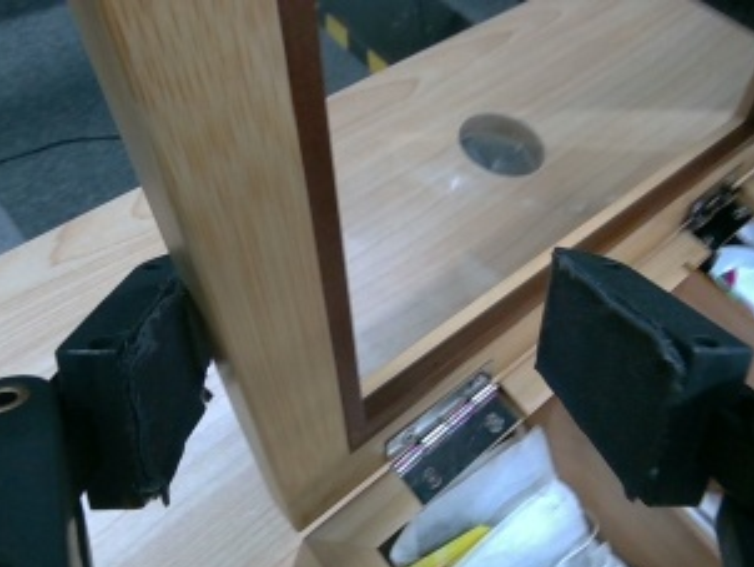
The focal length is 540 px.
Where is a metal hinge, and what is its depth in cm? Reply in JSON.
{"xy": [465, 423], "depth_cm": 14.3}
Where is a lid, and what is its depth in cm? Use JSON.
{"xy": [360, 243], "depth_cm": 26.2}
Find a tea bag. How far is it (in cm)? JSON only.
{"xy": [473, 505], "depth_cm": 15.5}
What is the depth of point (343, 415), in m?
0.11
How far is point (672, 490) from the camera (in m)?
0.07
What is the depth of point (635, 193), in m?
0.17
